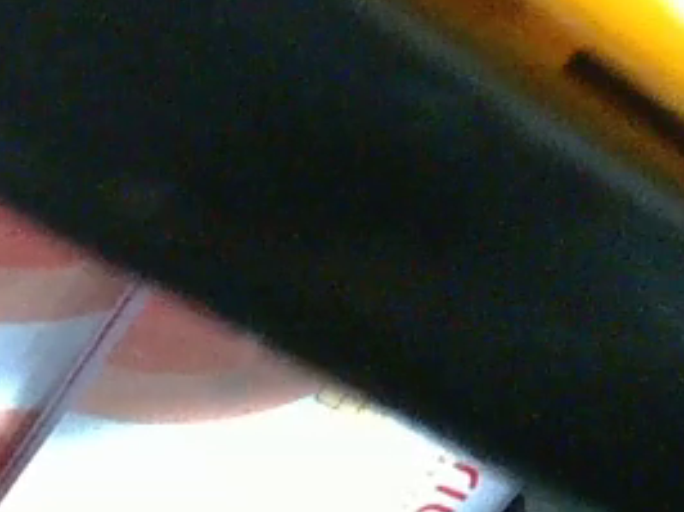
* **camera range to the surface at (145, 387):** 4.6 inches
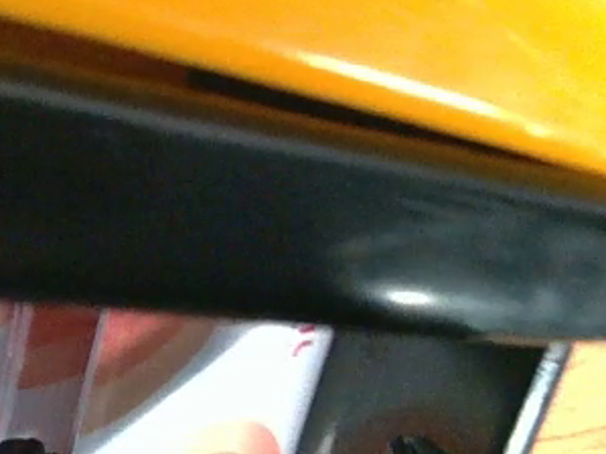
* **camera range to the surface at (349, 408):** 5.1 inches
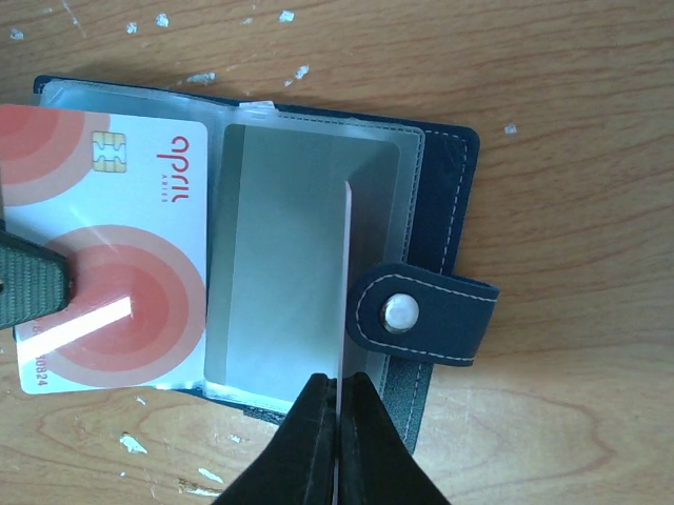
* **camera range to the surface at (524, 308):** 4.6 inches
